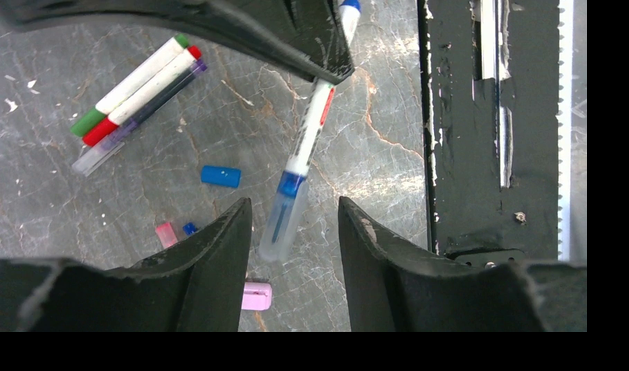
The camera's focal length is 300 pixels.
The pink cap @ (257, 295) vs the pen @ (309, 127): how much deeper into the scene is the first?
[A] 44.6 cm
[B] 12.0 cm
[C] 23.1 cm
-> [B]
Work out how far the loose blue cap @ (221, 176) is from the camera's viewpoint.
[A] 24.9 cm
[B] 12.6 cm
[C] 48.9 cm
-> [A]
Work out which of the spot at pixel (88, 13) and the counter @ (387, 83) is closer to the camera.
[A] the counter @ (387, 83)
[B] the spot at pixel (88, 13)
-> [B]
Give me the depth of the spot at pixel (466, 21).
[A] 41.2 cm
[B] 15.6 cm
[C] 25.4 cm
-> [C]
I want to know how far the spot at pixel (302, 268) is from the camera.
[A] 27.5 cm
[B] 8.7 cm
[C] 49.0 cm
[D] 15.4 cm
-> [A]
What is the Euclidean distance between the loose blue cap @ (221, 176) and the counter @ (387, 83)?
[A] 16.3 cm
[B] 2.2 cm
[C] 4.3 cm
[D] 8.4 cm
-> [A]
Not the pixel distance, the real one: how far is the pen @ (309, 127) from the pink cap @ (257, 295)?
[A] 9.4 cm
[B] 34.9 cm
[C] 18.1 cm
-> [C]
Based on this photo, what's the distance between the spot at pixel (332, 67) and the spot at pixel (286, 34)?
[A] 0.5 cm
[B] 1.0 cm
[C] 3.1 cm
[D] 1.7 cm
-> [C]
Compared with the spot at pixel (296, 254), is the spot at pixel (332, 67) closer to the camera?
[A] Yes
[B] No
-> [A]
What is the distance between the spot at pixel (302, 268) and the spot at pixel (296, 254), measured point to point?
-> 1.5 cm.
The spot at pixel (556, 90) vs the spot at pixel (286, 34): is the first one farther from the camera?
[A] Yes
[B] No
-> [A]
